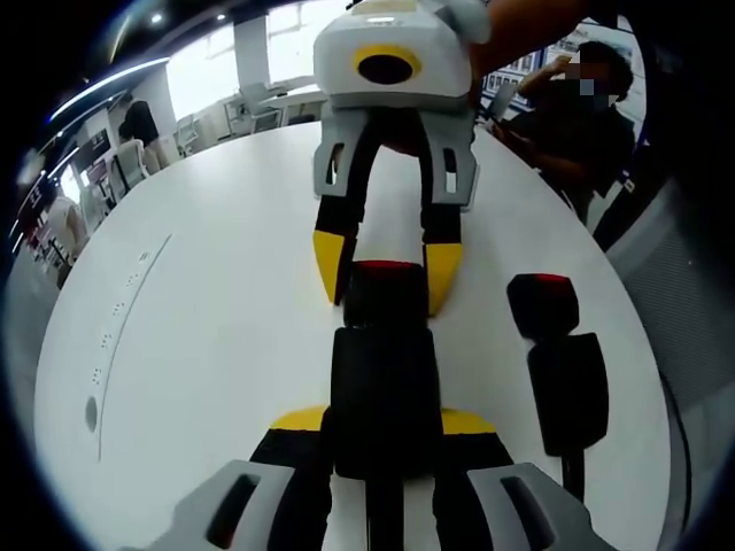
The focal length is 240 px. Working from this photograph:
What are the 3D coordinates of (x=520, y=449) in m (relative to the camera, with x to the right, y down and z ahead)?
(0.084, 0.092, 0.104)

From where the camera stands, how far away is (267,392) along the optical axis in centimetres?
12.8

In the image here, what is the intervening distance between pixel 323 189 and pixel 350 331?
8.6 centimetres

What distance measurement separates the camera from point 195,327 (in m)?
0.152

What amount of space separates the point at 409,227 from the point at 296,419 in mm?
181

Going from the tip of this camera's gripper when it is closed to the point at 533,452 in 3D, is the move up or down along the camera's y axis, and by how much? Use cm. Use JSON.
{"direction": "down", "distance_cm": 3.7}

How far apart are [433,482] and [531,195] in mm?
344

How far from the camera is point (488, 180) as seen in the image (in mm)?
283

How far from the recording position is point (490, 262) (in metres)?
0.190

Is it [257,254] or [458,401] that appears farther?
[257,254]

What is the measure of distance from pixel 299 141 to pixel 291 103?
1480 millimetres

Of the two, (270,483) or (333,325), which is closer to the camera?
(270,483)

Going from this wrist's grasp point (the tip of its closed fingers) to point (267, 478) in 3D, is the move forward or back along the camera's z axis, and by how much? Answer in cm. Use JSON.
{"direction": "back", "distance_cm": 6.7}

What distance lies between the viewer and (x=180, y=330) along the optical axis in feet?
0.493

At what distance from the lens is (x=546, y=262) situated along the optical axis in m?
0.192

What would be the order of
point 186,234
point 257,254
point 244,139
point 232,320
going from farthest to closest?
point 244,139
point 186,234
point 257,254
point 232,320

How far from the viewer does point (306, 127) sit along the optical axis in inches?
18.11

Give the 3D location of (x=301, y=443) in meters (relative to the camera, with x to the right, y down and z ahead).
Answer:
(-0.028, 0.053, 0.072)

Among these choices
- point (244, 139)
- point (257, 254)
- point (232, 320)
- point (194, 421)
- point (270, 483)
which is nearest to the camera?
point (270, 483)

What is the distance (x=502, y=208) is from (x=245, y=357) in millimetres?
290

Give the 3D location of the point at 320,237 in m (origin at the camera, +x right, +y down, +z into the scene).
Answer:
(-0.036, -0.035, 0.144)

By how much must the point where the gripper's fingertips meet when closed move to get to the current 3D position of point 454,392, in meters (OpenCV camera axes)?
(0.040, -0.002, 0.014)

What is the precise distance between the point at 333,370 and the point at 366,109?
0.484 feet

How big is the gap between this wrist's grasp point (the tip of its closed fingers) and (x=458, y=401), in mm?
44

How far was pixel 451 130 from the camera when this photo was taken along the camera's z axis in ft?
0.370

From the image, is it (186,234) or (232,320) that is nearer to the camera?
(232,320)

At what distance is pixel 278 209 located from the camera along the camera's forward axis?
23.9cm
